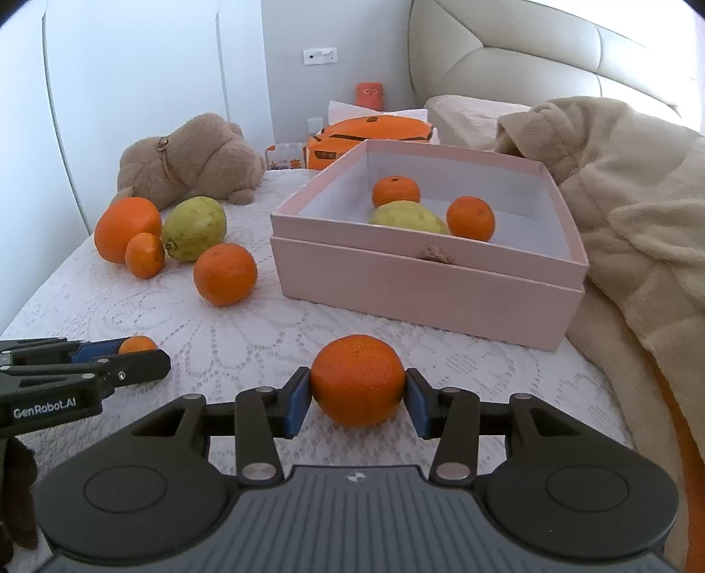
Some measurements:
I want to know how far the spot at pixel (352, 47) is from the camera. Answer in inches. 50.3 in
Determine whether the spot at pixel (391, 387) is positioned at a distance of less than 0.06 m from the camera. no
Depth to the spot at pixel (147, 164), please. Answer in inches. 13.1 in
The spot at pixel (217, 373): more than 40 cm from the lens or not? no
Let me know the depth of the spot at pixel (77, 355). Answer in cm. 15.5 cm
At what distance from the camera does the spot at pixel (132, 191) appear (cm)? 33.6 cm
